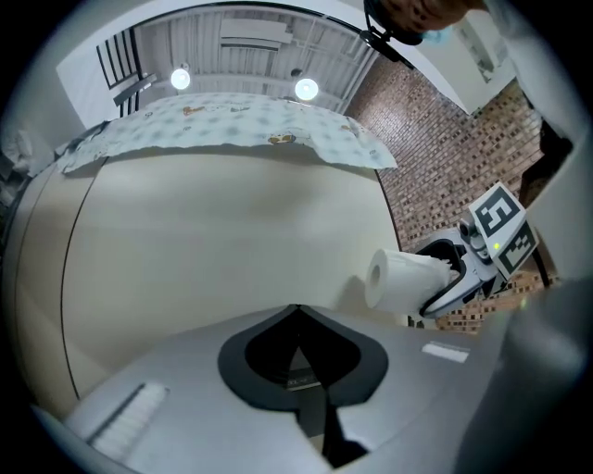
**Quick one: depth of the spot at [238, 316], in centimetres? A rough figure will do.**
Roughly 18 centimetres.

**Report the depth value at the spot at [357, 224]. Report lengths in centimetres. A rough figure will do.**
Approximately 30 centimetres.

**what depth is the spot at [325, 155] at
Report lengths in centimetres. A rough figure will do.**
Depth: 34 centimetres.

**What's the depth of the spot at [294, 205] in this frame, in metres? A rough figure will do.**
Maybe 0.27 metres.

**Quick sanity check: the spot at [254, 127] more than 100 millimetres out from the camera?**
Yep

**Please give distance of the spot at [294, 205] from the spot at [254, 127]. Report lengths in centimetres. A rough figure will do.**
They're about 25 centimetres apart.

